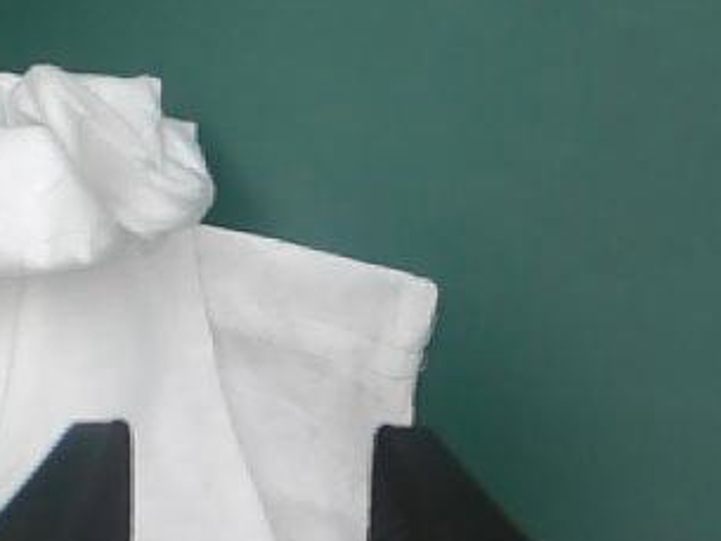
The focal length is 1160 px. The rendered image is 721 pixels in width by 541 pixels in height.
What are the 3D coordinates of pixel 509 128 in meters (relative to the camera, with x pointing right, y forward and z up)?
(0.035, 0.283, 0.034)

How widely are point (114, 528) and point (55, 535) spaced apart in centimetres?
1.4

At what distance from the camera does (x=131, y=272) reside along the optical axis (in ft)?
0.934

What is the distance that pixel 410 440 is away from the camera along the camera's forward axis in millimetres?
116

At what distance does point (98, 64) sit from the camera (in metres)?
0.288

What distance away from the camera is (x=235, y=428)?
28.1cm

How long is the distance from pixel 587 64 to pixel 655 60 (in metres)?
0.016

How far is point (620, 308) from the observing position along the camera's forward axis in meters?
0.280

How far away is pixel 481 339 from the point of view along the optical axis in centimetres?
28.1

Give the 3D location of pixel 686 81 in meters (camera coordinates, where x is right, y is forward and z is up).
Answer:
(0.076, 0.282, 0.045)

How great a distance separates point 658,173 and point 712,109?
0.063 ft

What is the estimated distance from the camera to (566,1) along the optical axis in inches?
11.20

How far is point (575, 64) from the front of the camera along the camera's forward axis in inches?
11.16

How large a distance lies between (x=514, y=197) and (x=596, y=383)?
0.047 metres

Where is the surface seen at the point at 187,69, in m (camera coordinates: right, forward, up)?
(-0.043, 0.288, 0.050)

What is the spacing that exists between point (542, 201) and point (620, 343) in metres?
0.037

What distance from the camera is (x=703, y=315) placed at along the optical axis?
0.915 feet

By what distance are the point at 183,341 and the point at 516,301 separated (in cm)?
8.0
